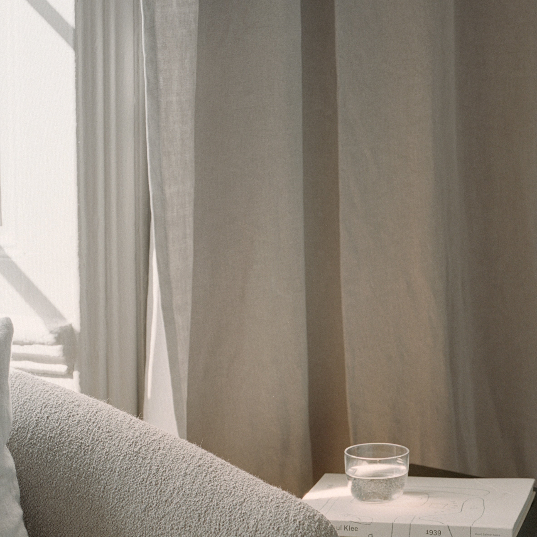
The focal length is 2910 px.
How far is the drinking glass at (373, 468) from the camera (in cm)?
360.7
